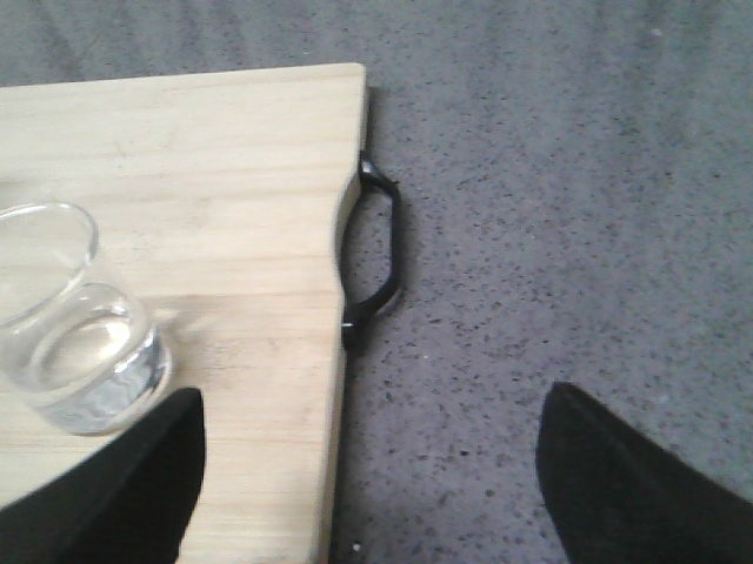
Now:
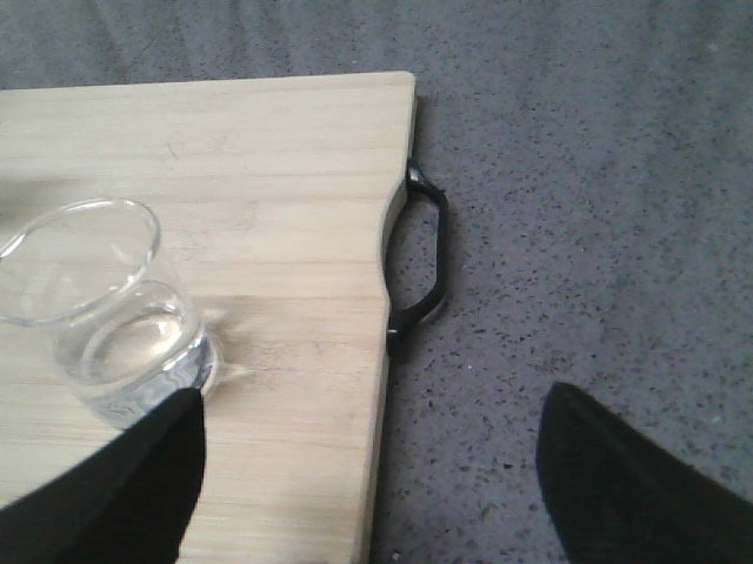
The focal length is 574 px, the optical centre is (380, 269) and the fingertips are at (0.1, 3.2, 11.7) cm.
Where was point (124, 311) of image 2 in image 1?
[70, 315]
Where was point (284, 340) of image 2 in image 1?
[238, 338]
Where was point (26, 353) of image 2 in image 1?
out of view
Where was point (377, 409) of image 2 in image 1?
[333, 403]
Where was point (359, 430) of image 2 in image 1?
[316, 425]
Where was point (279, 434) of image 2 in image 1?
[235, 432]
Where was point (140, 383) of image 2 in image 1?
[92, 387]
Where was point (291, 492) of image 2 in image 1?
[247, 490]
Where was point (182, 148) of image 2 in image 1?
[131, 146]
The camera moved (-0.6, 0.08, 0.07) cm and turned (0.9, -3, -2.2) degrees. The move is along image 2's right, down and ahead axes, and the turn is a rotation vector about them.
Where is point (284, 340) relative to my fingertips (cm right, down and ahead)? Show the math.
Match in image 1: (238, 338)
Lens distortion: small
Without the rotation = (238, 338) rotated by (-0.9, 3, 2.2) degrees = (267, 341)
Disparity in x = 267 − 284 = -17 px
Pixels from centre = 267 − 380 = -113 px
Depth = (focal length × move right − pixels from centre × move ahead) ÷ disparity = (574 × (-0.6) − (-113) × 0.07) ÷ (-17) = (-344.4 − (-7.91)) ÷ (-17) = -336.49 ÷ (-17) = 19.8 cm
Right of the camera = (x − centre x) × depth ÷ focal length = (284 − 380) × 19.8 ÷ 574 = -3.3 cm
Down from the camera = (y − centre y) × depth ÷ focal length = (340 − 269) × 19.8 ÷ 574 = 2.4 cm
From the fingertips = (right, down, depth) − fingertips = (-3.3, 2.4, 19.8) − (0.1, 3.2, 11.7) = (-3.4, -0.8, 8.1) cm
Is that point where the fingertips would close? no
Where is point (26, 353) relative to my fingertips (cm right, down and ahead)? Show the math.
Match in image 1: out of view, so can't triangulate
Depth ≈ 21.7 cm
Right of the camera ≈ -13.2 cm
Down from the camera ≈ 3.1 cm
From the fingertips = (right, down, depth) − fingertips = (-13.2, 3.1, 21.7) − (0.1, 3.2, 11.7) = (-13.3, -0.1, 10.0) cm
Is that point where the fingertips would close? no
